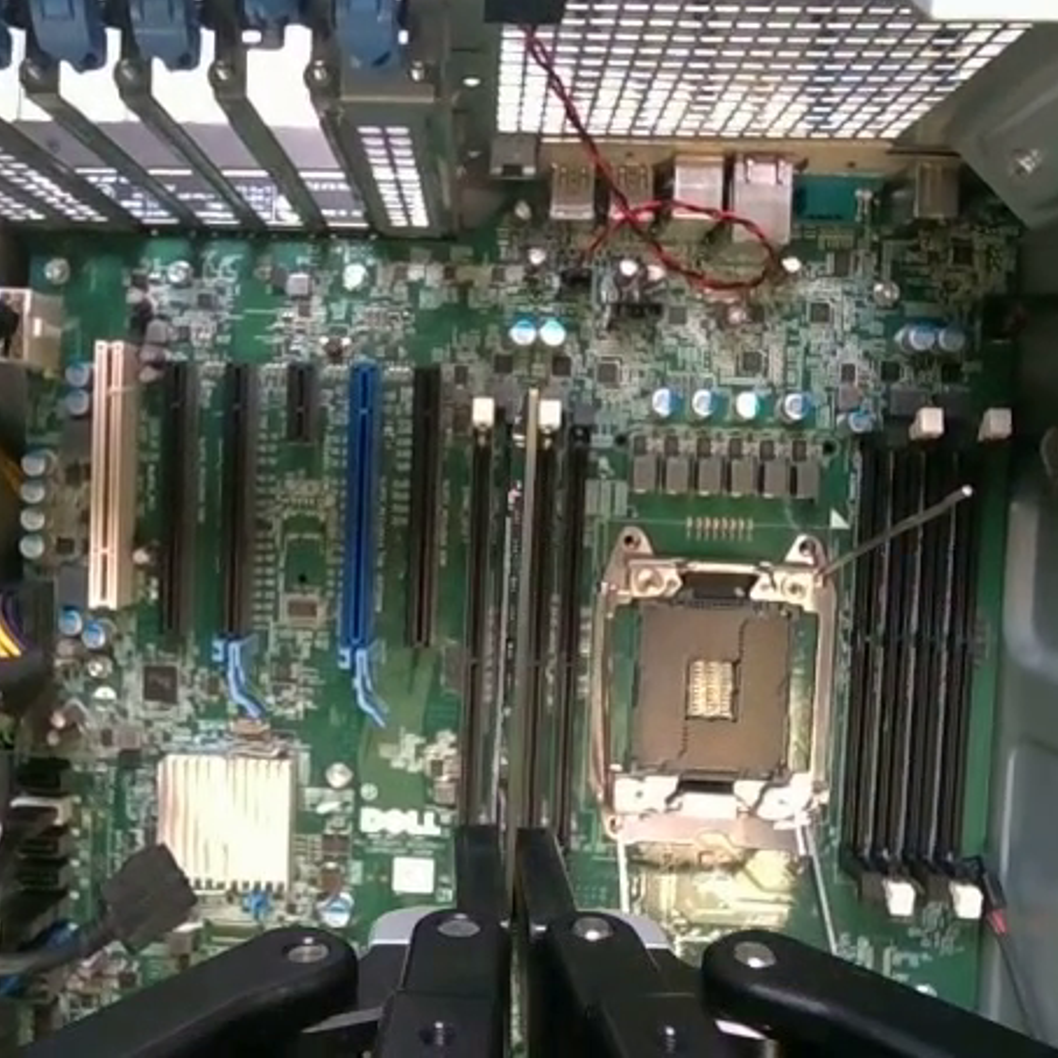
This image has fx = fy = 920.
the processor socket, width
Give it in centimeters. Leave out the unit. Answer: 7.8
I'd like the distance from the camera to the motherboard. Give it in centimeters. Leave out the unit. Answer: 30.4
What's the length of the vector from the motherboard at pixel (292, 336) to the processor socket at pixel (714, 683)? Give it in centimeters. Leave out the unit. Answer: 17.9
